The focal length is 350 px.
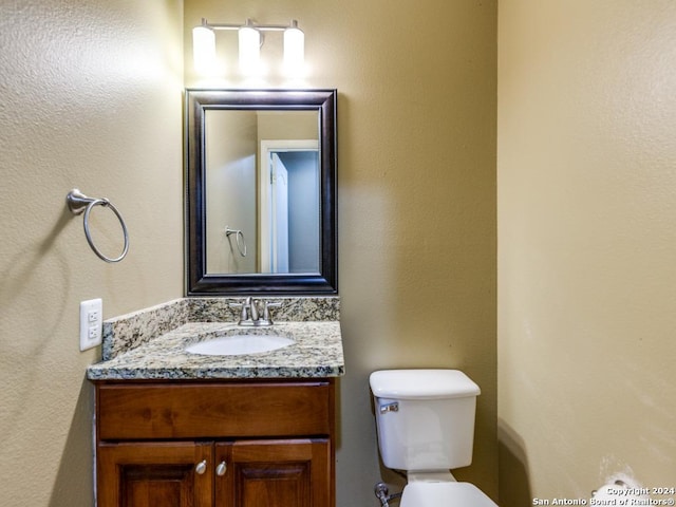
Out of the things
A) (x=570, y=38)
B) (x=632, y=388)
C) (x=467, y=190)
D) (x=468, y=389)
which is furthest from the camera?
(x=467, y=190)

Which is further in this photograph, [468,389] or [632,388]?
[468,389]

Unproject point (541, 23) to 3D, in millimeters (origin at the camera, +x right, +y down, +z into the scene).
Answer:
(681, -769, 1164)

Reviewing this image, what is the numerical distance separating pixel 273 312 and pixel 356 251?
0.43 meters

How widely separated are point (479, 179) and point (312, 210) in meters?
0.73

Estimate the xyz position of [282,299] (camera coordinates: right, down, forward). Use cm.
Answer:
(-23, 19, 145)

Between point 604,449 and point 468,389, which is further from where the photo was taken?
point 468,389

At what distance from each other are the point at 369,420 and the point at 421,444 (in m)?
0.27

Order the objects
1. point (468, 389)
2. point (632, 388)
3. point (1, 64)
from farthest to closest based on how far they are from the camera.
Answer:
point (468, 389)
point (632, 388)
point (1, 64)

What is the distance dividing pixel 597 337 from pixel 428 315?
63cm

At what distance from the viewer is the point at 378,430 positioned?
1323 millimetres

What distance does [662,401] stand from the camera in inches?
29.1

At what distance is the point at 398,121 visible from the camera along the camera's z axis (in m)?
1.47

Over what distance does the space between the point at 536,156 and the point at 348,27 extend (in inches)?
36.7

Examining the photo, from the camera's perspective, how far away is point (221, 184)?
150 cm

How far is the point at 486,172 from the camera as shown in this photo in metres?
1.49

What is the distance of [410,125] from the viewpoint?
4.83 feet

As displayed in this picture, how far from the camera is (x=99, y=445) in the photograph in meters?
0.89

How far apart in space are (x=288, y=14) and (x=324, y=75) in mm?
301

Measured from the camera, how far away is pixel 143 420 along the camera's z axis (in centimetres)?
90

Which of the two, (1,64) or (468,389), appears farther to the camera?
(468,389)

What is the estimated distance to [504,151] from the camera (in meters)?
1.43

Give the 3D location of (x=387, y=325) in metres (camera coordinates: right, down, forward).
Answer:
(0.21, 0.31, 1.48)
